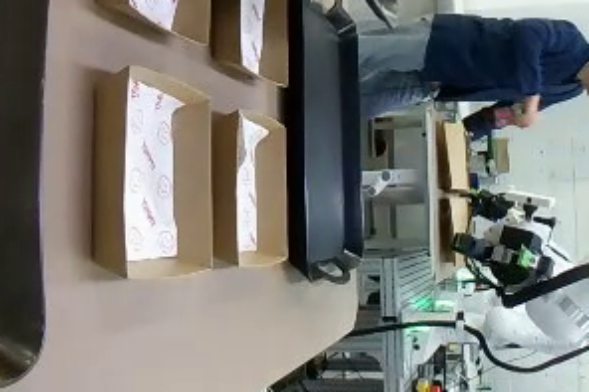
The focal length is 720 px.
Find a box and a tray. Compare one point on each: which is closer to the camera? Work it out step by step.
Box: at (194, 118), depth ≈ 59.3 cm
Tray: at (321, 98), depth ≈ 95.9 cm
Depths: 59.3 < 95.9
Closer to the camera: box
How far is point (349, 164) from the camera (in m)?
1.092
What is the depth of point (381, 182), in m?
2.637
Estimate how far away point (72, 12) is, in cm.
45.9
